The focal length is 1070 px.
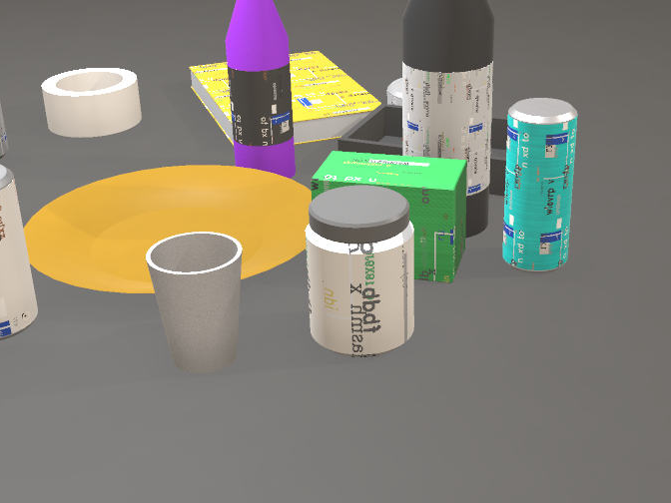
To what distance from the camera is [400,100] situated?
46.66 inches

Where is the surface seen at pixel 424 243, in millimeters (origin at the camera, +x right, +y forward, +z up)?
(71, 849, 7)

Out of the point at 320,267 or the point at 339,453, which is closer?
the point at 339,453

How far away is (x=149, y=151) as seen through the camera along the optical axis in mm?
1150

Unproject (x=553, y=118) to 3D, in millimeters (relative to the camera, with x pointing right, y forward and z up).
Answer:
(165, 809, 101)

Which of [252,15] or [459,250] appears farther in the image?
[252,15]

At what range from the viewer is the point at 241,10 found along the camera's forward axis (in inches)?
39.16

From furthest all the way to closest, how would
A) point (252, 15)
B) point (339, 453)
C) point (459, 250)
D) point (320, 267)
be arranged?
point (252, 15)
point (459, 250)
point (320, 267)
point (339, 453)

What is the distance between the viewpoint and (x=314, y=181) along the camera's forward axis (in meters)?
0.851

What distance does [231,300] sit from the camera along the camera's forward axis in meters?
0.735

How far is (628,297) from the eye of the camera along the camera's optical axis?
2.716 feet

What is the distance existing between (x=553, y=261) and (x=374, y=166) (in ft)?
0.537

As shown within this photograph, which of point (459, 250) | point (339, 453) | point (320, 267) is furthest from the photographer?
point (459, 250)

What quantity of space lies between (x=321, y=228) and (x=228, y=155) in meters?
0.424

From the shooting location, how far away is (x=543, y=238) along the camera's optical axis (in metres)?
0.850

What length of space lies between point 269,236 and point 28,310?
223 millimetres

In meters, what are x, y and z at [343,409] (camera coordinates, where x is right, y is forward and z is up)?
(0.006, 0.707, -0.104)

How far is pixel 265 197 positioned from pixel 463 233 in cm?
20.2

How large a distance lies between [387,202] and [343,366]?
12.0 cm

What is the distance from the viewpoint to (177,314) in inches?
28.65

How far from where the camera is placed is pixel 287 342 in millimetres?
786

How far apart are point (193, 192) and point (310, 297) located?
0.291 metres
